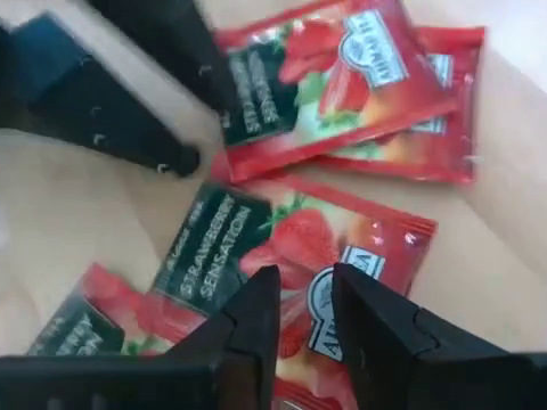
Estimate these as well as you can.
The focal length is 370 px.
### Is the spot at pixel 84,257 set back farther from the camera than the spot at pixel 335,300? True or false?
True

### Tell me the distance from the viewpoint to the spot at pixel 247,141. Reply in plain English.
Approximately 5.0 inches.

### What's the straight distance from the spot at pixel 335,300 over to the spot at pixel 247,141? Reply in plain English.
About 2.4 inches.

### I'd like the distance from the camera to the spot at pixel 374,178. Reply in plain English.
Looks like 4.8 inches.

### How far off is the spot at pixel 497,148 from whoever took this picture? Reply in plain English.
The depth is 4.7 inches.

### Straight-line distance, the spot at pixel 374,178 to the spot at pixel 426,292? Reply in plain English.
About 1.5 inches, straight-line.

### Find the distance between the spot at pixel 497,148 and the spot at pixel 278,206. Reply in plain English.
Around 2.9 inches, point to point.

### In this picture, how far from the camera is the spot at pixel 278,206? Reply in plain English.
Approximately 4.8 inches.

